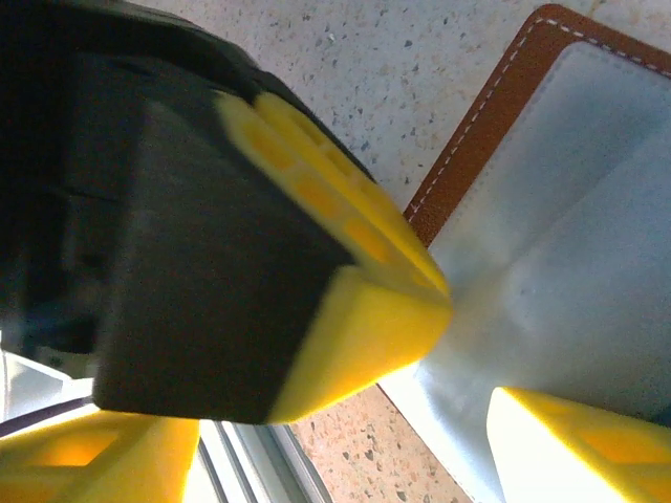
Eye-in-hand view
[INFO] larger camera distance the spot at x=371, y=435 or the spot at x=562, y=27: The spot at x=371, y=435
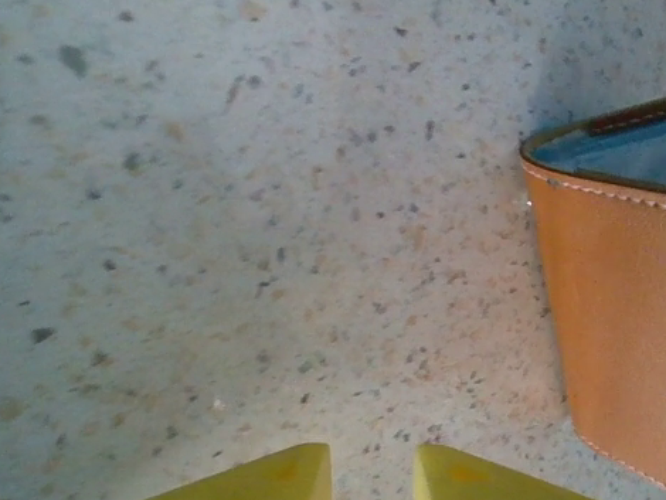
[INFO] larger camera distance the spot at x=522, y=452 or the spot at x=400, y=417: The spot at x=522, y=452
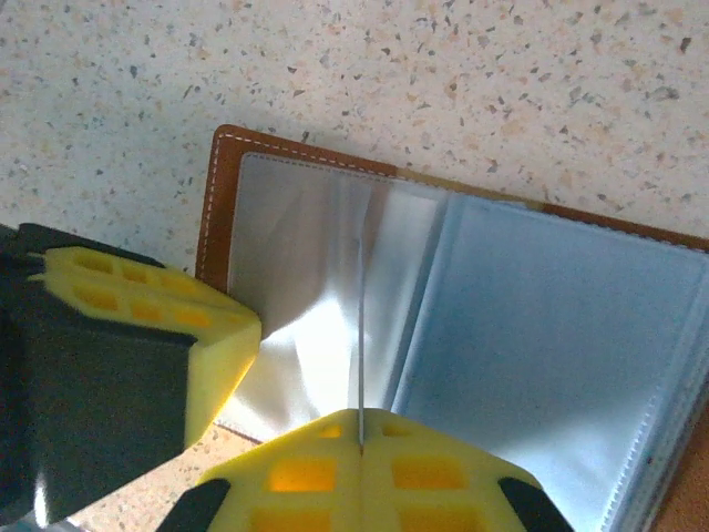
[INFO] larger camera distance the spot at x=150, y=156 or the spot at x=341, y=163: The spot at x=150, y=156
